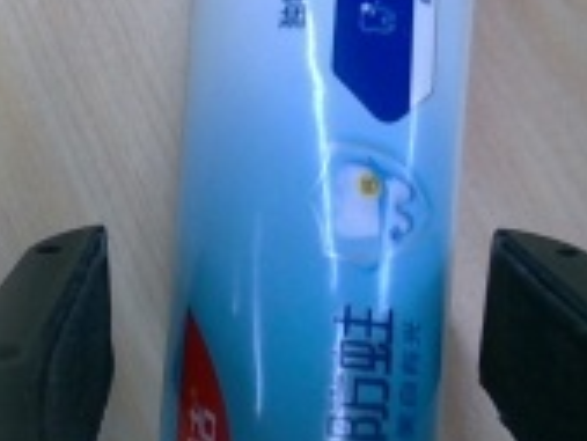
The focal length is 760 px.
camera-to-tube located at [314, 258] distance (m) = 0.077
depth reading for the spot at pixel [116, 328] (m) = 0.123
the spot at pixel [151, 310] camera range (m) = 0.124
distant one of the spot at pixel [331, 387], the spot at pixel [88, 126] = spot at pixel [88, 126]
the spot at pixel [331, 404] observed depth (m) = 0.075
